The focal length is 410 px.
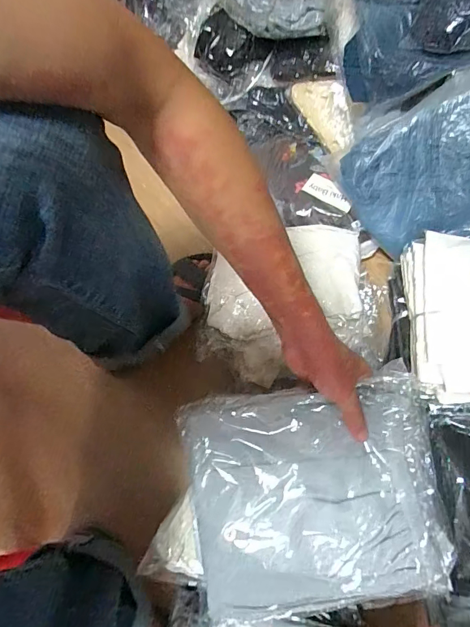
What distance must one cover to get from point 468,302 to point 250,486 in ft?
1.153

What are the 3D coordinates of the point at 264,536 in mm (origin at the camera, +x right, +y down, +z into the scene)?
(36, 228, 432)

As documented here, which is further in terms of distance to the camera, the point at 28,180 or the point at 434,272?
the point at 434,272

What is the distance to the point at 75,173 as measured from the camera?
27.1 cm

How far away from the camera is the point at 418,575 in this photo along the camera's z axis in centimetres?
41.3

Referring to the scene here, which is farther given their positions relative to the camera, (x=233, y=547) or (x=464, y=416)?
(x=464, y=416)

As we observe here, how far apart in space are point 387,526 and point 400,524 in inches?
0.54

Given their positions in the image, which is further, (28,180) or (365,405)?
(365,405)

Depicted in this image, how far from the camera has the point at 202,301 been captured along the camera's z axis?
656mm

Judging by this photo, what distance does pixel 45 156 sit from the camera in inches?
9.97

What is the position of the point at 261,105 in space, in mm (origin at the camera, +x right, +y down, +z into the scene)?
(55, -397, 747)

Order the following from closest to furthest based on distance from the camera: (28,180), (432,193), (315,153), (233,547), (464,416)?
(28,180) → (233,547) → (464,416) → (432,193) → (315,153)

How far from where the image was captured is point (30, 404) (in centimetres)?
75.3

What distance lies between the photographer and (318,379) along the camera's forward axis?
418mm

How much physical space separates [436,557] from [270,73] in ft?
2.528

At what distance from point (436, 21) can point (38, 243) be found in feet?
1.896

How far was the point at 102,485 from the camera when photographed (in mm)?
711

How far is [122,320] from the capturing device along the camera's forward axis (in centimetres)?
45.0

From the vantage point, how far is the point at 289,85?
27.85 inches

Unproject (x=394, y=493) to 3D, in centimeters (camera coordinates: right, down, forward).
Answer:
(17.4, 19.1, 42.4)

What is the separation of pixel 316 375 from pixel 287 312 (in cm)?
7.7

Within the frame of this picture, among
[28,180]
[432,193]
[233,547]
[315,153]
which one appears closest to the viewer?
[28,180]

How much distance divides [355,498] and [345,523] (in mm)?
26
